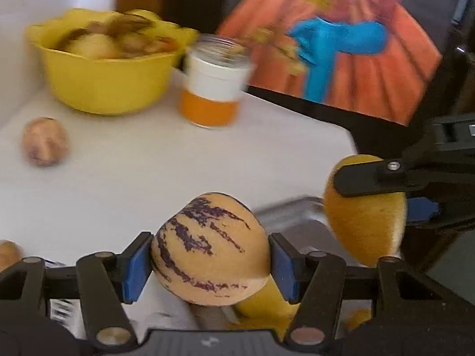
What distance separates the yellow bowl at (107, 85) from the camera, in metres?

0.350 m

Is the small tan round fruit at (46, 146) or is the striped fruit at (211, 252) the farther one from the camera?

the small tan round fruit

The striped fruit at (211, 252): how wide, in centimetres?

4.6 cm

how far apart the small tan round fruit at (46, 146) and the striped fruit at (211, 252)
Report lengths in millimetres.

241 mm

